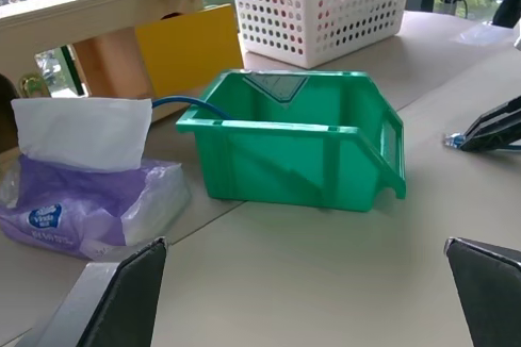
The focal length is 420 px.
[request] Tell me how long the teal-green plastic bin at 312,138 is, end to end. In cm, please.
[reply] About 17.2cm
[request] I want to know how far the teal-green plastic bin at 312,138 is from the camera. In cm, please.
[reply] About 30.4cm
